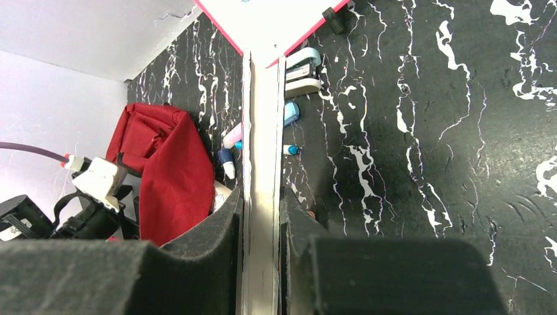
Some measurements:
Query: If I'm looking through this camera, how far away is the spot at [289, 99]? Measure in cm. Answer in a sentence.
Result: It's 40.8 cm away.
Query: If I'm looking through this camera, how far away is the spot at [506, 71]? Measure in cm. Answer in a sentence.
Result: It's 24.3 cm away.
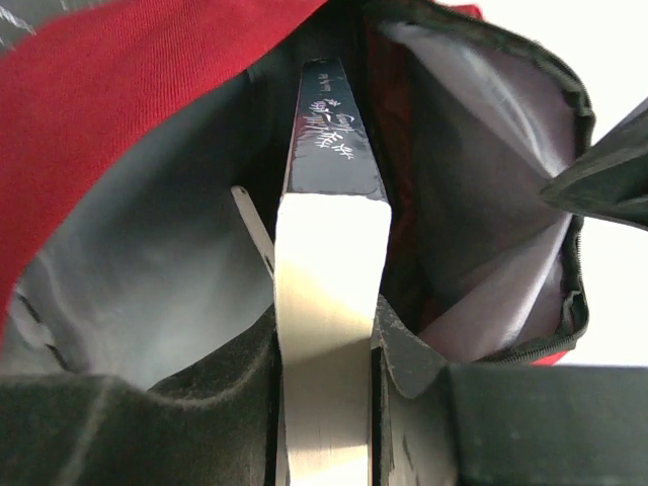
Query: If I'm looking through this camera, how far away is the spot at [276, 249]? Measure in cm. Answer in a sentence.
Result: It's 8.7 cm away.
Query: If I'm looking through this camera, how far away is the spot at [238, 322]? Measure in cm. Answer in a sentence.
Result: It's 34.2 cm away.
